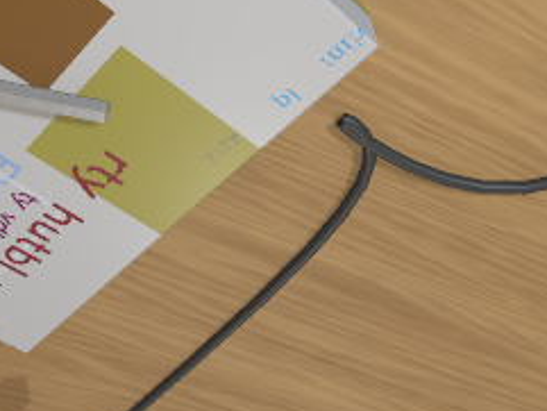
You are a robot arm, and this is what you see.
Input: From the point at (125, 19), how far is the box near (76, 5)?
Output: Straight line: 11 millimeters.
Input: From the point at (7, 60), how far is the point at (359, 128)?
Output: Straight line: 91 millimeters.
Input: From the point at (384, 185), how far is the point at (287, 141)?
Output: Straight line: 34 millimeters.
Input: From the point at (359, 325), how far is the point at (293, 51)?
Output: Straight line: 125 millimeters.
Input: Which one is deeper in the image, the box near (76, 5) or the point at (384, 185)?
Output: The point at (384, 185) is deeper.
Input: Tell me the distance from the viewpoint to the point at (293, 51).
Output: Roughly 159 millimeters from the viewpoint.
